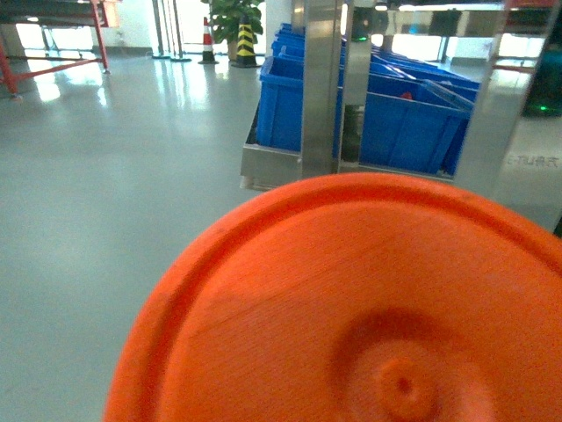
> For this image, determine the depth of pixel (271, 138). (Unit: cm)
82.8 centimeters, roughly.
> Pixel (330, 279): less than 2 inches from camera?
No
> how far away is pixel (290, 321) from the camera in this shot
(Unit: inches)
About 3.2 inches.
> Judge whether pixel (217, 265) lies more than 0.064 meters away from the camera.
Yes
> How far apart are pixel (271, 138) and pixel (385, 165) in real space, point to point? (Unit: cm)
I'd say 27.9 centimeters.
